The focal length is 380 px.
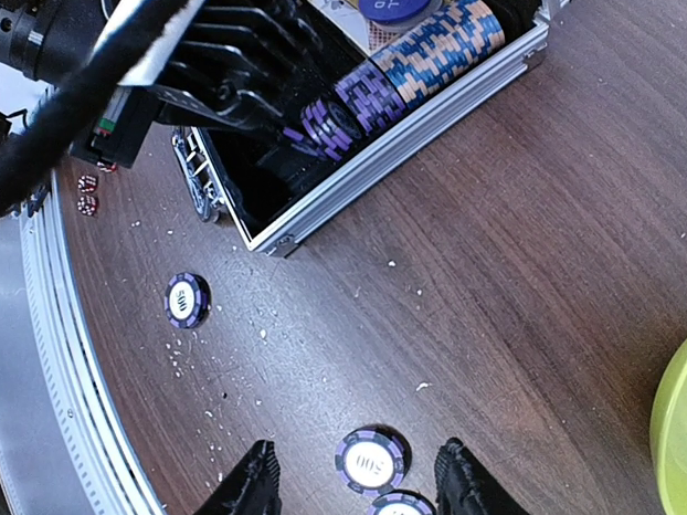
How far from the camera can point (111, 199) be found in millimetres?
326

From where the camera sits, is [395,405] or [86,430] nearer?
[395,405]

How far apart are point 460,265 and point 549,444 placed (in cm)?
10.4

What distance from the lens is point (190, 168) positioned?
10.37 inches

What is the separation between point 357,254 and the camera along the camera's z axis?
209 millimetres

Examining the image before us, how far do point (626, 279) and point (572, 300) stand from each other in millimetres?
32

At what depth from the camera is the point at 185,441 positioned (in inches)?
9.46

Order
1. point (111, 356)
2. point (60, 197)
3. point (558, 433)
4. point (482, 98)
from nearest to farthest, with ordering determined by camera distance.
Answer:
point (558, 433) → point (482, 98) → point (111, 356) → point (60, 197)

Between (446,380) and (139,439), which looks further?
(139,439)

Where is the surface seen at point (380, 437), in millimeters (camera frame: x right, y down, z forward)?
(19, 94, 180)

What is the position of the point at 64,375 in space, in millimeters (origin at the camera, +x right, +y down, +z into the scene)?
(-310, 130, 322)

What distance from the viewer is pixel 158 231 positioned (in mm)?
283

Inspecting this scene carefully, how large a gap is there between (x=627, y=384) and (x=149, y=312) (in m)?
0.325

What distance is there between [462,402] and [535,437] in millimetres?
43

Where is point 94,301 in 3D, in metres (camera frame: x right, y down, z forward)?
(-0.246, 0.043, 0.313)

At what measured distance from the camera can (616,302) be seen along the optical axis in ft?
0.490

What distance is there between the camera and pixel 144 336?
273 millimetres

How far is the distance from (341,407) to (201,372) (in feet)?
0.353

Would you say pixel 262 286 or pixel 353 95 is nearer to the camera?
pixel 353 95

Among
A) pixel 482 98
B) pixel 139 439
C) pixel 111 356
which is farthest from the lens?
pixel 111 356

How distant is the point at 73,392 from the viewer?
311mm

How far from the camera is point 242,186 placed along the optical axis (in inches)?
8.29

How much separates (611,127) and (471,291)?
0.123 metres
